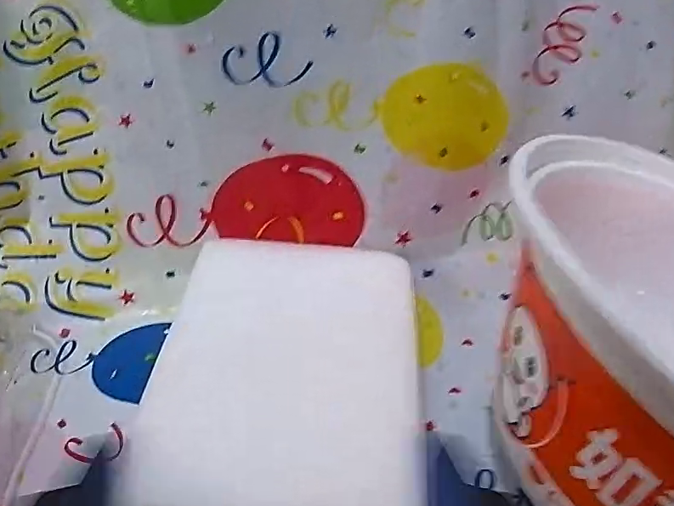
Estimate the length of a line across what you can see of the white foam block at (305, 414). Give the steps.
Physical size ≈ 6.8 cm
Opposite edges: (141, 401), (423, 425)
Size in pixels = √((423 − 141)² + (425 − 401)²) = 283 px
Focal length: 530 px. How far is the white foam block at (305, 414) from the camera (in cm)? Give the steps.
Depth = focal length × physical size / size in pixels = 530 × 6.8 / 283 = 12.7 cm
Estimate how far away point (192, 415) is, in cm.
11.9
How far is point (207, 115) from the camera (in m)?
0.17
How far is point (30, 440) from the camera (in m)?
0.16
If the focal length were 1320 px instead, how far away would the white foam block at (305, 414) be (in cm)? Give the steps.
Depth = focal length × physical size / size in pixels = 1320 × 6.8 / 283 = 31.7 cm
